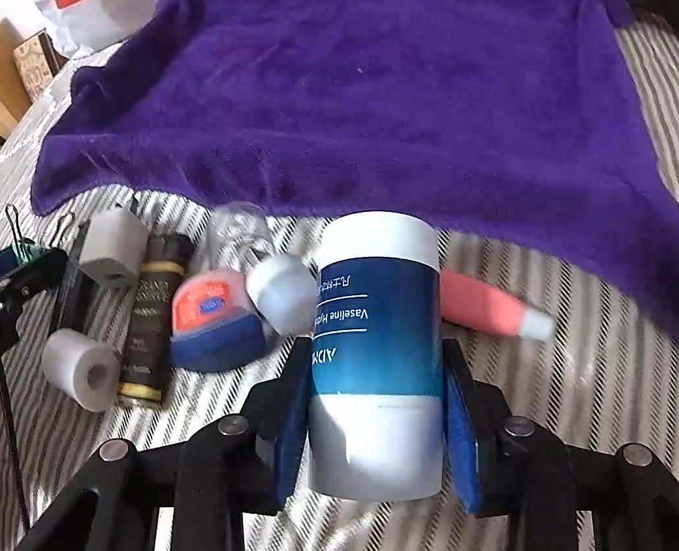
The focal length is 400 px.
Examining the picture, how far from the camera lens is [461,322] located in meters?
0.13

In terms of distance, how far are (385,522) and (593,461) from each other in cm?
7.3

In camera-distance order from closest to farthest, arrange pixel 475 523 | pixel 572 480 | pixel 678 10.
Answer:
1. pixel 572 480
2. pixel 475 523
3. pixel 678 10

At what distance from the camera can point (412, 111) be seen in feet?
0.59

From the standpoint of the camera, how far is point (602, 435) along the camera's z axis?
104mm

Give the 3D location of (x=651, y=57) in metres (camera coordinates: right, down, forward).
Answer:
(0.201, -0.140, 0.172)

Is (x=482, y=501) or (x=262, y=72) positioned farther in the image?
(x=262, y=72)

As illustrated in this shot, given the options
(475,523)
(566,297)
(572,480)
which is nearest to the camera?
(572,480)

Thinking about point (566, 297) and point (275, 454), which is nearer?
point (275, 454)

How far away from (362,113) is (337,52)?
65 mm

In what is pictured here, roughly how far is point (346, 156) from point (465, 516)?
0.414ft

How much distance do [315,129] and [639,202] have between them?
5.84 inches

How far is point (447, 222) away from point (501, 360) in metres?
0.06

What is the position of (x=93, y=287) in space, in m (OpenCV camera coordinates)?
(-0.132, 0.008, 0.186)

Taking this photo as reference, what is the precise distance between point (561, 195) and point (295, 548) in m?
0.14

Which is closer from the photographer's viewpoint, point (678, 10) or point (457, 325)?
point (457, 325)

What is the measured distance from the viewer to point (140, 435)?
0.469ft

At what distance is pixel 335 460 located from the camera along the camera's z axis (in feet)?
0.28

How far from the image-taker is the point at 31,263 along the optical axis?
0.17 meters

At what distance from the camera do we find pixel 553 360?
12.0 centimetres

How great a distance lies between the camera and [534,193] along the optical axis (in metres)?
0.12

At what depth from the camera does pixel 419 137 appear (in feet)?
0.56

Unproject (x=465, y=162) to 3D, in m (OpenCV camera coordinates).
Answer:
(0.040, -0.036, 0.119)
